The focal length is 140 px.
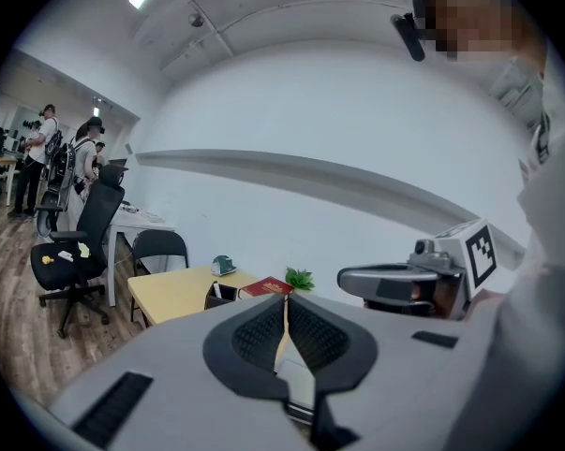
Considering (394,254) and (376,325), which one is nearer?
(376,325)

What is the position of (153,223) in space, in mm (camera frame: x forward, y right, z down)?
(1045, -1190, -17)

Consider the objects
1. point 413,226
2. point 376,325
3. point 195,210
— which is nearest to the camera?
point 376,325

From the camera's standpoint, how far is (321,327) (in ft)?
0.214

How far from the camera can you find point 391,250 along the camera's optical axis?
674 millimetres

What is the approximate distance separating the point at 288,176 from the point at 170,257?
1.350m

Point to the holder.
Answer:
[219, 297]

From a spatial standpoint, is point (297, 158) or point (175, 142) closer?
point (297, 158)

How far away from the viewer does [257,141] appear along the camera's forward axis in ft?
2.650

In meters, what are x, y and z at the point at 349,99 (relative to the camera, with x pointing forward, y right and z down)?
(0.642, 0.412, -0.777)

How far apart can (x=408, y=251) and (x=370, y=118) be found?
2.589ft

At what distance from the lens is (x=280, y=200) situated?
89.4 centimetres

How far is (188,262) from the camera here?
3.586ft

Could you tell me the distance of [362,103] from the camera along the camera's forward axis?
617mm

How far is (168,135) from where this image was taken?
1.247 m

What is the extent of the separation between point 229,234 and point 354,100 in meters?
1.220

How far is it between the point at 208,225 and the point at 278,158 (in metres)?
0.735

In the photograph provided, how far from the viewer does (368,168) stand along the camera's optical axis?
600mm
